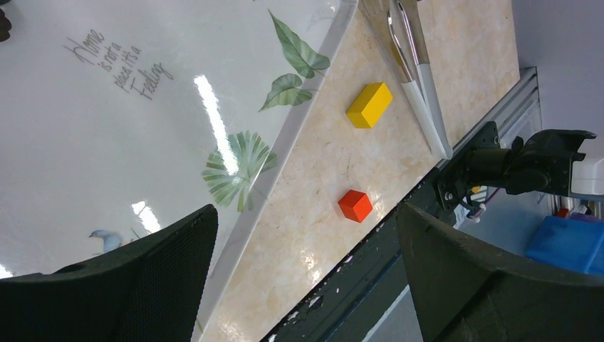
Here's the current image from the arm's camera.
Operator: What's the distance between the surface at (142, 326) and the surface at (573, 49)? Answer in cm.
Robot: 79.7
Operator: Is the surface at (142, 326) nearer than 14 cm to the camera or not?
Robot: yes
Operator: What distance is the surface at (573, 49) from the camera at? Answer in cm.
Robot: 58.3
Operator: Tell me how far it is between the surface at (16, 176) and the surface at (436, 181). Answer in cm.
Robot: 46.8
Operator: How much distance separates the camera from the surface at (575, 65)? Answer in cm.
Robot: 59.6
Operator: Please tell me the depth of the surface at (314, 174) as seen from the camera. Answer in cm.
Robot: 33.6
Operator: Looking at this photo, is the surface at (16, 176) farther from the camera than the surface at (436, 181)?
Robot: no
